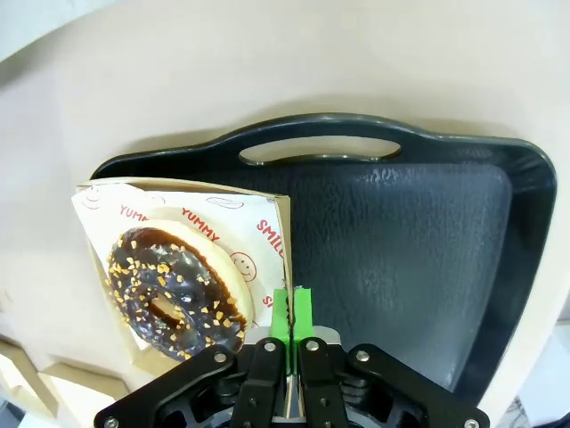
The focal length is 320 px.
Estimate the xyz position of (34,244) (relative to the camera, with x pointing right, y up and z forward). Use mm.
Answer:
(-227, -21, 224)

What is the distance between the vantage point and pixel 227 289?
0.458 ft

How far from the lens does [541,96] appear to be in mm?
146

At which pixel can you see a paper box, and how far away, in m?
[259, 223], 0.137 m

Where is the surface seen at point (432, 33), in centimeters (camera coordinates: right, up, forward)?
(7.7, 10.1, 14.2)

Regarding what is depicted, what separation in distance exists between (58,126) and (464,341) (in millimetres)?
347

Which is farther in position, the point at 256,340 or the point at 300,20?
the point at 300,20

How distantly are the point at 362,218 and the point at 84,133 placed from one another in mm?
189

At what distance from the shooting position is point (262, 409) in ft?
0.24

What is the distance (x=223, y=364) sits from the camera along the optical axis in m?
0.09

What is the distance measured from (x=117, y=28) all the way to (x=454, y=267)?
0.864 ft

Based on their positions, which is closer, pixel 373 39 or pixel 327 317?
pixel 373 39

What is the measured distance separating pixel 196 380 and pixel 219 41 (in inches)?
6.29

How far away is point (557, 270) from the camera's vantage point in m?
0.20

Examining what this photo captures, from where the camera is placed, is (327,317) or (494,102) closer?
(494,102)

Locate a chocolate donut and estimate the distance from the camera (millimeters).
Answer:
(174,290), 142 millimeters

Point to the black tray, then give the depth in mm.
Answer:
[401, 250], 194 mm

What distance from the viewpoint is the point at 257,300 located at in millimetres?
152

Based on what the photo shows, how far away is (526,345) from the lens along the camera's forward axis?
230 mm

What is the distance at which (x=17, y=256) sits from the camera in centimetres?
23.4
